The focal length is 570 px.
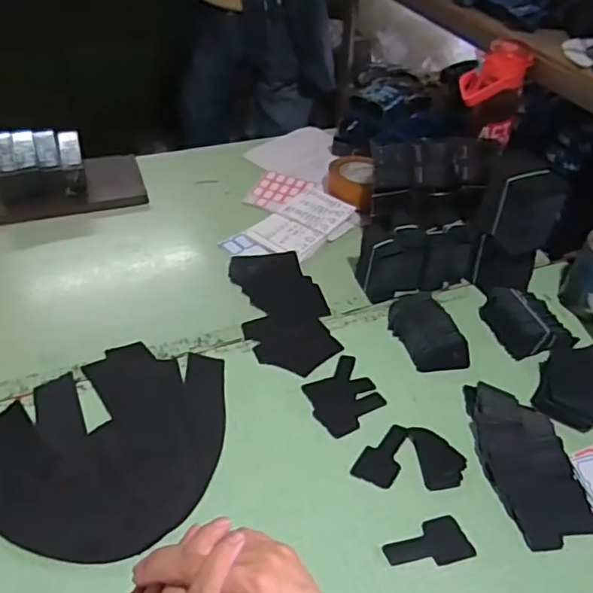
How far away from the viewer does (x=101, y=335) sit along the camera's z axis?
765 millimetres

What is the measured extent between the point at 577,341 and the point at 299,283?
388 millimetres

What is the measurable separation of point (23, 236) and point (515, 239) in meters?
0.73

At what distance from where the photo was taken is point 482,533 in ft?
1.91

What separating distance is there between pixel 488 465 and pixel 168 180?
28.28 inches

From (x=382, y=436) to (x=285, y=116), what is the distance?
42.84 inches

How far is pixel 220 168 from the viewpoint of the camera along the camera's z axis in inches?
42.47

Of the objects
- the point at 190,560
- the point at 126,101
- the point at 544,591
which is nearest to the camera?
the point at 190,560

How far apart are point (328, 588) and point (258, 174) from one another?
740 millimetres

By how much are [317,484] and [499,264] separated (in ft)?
1.42

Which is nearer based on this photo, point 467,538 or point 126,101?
point 467,538

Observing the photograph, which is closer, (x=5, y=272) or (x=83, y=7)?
(x=5, y=272)

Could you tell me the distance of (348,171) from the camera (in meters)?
1.05

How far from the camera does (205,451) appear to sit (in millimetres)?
645

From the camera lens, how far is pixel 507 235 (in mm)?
787

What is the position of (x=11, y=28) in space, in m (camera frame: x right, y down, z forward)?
(-0.802, -0.753, 1.615)

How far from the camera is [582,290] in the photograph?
824mm

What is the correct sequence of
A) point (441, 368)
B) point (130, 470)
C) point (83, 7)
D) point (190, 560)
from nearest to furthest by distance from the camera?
point (190, 560)
point (130, 470)
point (441, 368)
point (83, 7)

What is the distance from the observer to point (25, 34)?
1644mm

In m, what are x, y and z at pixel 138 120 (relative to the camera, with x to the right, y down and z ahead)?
(-0.528, -0.588, 1.921)

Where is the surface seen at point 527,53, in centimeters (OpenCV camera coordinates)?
(35.1, -37.0, 87.2)

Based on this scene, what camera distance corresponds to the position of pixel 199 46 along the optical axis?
137.8cm

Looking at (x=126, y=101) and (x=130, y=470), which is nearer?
(x=130, y=470)
